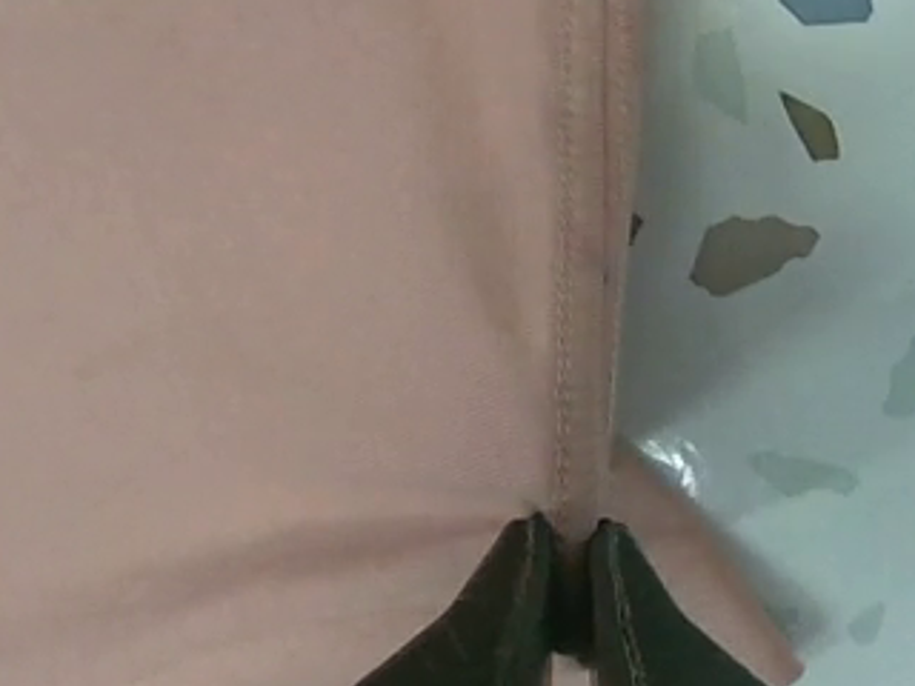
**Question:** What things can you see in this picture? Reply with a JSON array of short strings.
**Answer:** ["pinkish fabric with a stitched edge", "dark gripper fingers", "pale speckled surface"]

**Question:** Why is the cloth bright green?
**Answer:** It isn't green; it's a dusty pink.

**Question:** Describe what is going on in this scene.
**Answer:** A piece of dusty pink fabric lies on a pale surface patterned with irregular brown and grey flecks. Two dark gripper fingers at the bottom are on either side of its stitched edge, and the cloth is creased around them.

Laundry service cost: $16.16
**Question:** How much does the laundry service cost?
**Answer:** The laundry service costs $16.16.

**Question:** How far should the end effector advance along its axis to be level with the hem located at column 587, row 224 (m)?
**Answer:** Approximately 0.05 m

